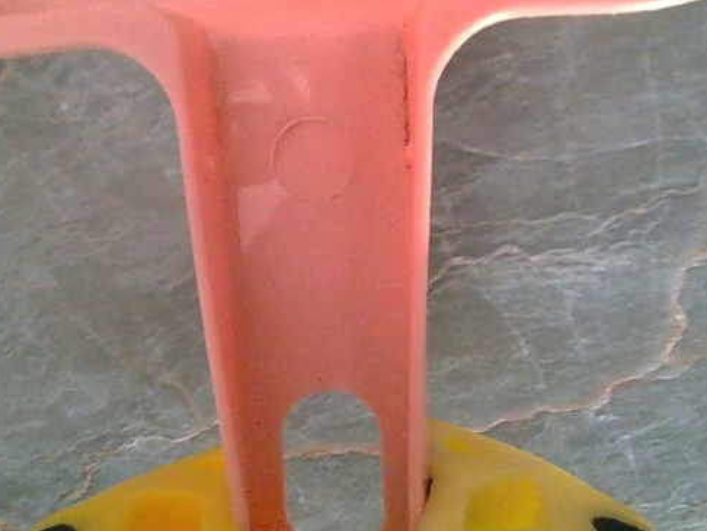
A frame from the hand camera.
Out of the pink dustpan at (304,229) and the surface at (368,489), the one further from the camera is the surface at (368,489).
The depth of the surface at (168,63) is 54mm.
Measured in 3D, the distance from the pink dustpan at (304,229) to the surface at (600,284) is 64mm.
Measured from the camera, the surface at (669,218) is 102mm away.
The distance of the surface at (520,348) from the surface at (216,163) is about 73mm.
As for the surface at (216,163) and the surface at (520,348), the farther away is the surface at (520,348).
